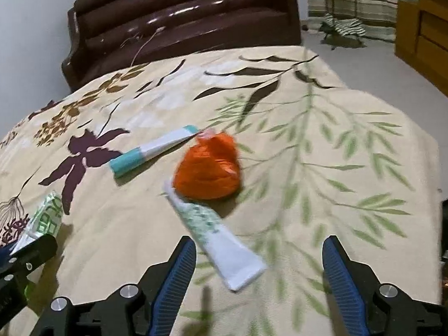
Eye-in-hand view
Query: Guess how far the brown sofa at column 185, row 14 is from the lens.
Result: I'd estimate 177.8 cm.
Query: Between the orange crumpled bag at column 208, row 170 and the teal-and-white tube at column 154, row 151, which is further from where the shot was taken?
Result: The teal-and-white tube, I'd say.
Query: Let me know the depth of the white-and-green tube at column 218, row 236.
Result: Somewhere near 14.7 cm.
